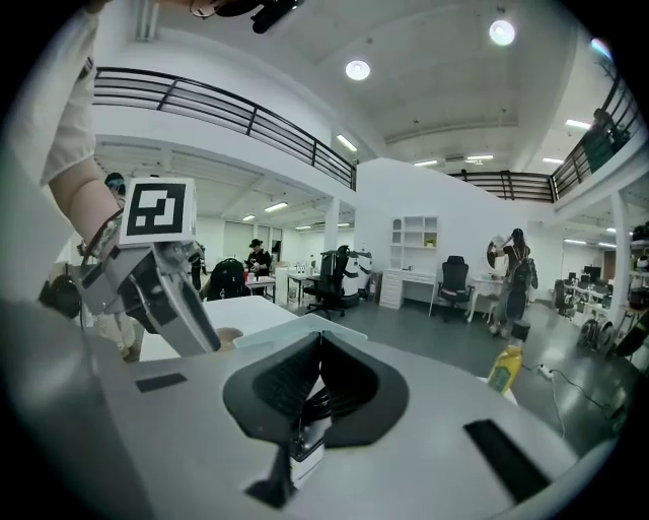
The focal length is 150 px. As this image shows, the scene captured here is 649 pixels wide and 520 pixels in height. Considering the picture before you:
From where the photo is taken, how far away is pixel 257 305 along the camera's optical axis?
0.76m

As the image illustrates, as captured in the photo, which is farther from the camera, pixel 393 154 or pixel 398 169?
pixel 393 154

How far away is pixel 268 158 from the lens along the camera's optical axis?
93.49 inches

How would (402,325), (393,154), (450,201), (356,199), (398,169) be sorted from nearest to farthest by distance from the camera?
(402,325)
(450,201)
(398,169)
(356,199)
(393,154)

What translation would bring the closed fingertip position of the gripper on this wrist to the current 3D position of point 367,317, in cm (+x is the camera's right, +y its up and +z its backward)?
(73.3, -95.4, -234.1)

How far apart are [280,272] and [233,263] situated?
8.043ft

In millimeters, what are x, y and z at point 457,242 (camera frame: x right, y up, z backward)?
(2620, 311, -2449)

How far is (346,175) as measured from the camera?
405.7cm

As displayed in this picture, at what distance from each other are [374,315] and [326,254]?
146.7 cm

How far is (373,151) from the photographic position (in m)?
4.74

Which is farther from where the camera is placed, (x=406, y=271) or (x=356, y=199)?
(x=356, y=199)

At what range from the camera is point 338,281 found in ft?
7.40

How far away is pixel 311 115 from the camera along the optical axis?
10.470 feet

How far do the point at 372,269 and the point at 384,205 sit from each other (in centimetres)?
157.6

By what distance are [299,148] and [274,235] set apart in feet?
13.30

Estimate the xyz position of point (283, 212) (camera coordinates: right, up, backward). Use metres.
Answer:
(-1.440, 1.575, -5.111)

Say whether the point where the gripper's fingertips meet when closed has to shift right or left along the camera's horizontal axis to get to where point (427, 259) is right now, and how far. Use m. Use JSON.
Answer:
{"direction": "right", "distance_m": 2.132}

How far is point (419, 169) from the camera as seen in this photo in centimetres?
286.4

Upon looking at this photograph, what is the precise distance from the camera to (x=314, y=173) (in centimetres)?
307.2

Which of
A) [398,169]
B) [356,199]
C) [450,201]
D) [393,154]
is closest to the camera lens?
[450,201]

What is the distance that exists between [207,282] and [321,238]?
19.085 feet

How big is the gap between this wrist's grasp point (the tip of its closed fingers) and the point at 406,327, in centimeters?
254.2

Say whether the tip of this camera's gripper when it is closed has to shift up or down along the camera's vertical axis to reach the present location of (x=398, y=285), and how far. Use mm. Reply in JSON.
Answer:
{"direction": "down", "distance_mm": 488}

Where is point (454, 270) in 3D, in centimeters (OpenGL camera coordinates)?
(248.5, -24.2, -240.5)

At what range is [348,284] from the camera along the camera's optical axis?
9.187 feet

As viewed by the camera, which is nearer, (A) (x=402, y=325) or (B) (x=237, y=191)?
(A) (x=402, y=325)

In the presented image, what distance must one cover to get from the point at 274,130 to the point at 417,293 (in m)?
4.59
